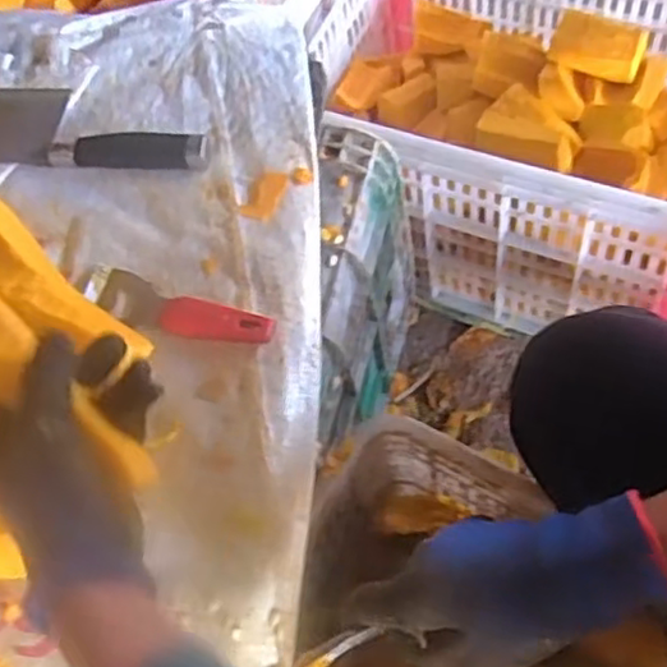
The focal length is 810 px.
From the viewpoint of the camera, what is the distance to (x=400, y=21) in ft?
3.625

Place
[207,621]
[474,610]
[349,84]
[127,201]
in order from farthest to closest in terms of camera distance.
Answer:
[349,84]
[127,201]
[207,621]
[474,610]

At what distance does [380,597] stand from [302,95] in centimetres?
46.4

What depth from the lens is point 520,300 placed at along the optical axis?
93.6cm

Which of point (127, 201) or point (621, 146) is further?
point (621, 146)

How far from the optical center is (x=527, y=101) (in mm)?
925

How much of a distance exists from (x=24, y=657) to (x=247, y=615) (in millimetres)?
134

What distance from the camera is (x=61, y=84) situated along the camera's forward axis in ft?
2.432

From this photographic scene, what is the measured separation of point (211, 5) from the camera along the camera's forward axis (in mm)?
772

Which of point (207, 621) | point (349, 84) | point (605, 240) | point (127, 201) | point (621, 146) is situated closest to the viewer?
point (207, 621)

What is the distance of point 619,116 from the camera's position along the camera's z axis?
0.920m

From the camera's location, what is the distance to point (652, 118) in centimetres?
91.2

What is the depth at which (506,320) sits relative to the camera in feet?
3.236

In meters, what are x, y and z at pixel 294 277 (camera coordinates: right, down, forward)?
(-0.029, -0.043, 0.626)

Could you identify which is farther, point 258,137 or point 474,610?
point 258,137

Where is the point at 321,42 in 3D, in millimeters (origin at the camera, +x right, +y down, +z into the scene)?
(-14, -358, 1003)

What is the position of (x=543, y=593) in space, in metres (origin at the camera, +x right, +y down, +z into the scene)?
(0.106, 0.130, 0.398)

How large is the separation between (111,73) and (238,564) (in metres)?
0.469

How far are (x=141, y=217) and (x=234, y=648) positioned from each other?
0.346 m

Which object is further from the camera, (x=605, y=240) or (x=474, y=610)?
(x=605, y=240)

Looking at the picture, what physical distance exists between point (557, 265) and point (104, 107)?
473mm

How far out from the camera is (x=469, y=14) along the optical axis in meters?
1.077

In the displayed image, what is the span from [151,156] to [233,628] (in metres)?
0.392
